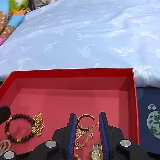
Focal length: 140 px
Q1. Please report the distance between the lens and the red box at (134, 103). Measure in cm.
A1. 16.1 cm

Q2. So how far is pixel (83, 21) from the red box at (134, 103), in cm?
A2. 36.8 cm

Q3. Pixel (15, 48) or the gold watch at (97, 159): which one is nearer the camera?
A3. the gold watch at (97, 159)

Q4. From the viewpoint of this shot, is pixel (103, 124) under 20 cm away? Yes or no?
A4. yes

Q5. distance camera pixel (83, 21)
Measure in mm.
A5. 442 mm

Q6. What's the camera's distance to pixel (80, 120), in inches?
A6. 8.2 in

